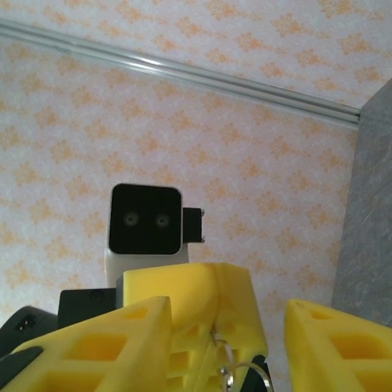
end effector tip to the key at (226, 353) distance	2.0 cm
